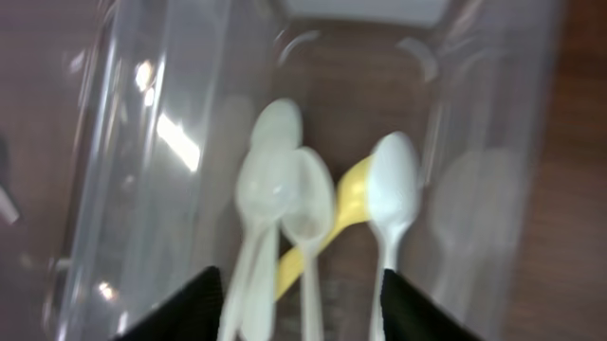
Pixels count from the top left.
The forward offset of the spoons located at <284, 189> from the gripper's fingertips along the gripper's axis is 9.6 centimeters.
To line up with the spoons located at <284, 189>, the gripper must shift left.
